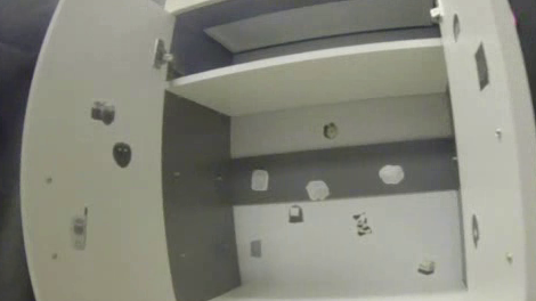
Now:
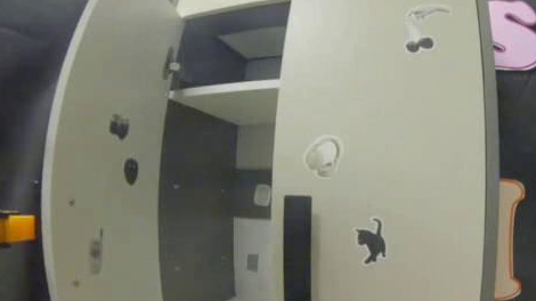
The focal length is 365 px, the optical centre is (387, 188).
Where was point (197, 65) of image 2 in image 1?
[189, 58]
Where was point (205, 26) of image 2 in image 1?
[194, 21]
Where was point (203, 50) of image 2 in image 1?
[194, 44]
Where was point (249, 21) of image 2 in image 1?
[234, 12]
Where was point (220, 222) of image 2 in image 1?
[220, 211]
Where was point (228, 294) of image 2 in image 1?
[235, 282]
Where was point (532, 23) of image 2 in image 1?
out of view
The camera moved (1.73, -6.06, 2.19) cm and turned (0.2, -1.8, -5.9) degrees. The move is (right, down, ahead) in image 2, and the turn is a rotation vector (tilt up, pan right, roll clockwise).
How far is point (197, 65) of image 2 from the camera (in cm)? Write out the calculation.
In image 1: (189, 58)
Lens distortion: too large to triangulate
Depth ≈ 56.3 cm
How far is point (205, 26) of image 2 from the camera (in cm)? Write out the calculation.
In image 1: (194, 21)
Lens distortion: too large to triangulate
Depth ≈ 54.2 cm
